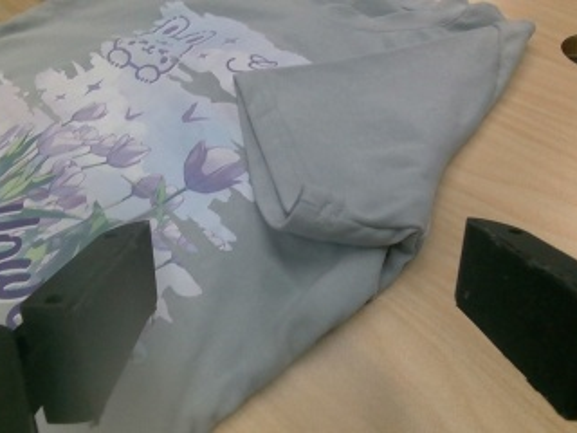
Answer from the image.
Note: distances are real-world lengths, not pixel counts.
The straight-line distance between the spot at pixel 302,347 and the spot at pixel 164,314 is 5.8 cm.
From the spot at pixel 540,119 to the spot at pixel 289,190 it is 15.7 cm.
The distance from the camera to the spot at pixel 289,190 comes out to 19.0 cm.
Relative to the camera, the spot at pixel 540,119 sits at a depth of 23.1 cm.
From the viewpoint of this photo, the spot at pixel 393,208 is 16.2 cm away.
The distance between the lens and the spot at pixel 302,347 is 14.7 cm.
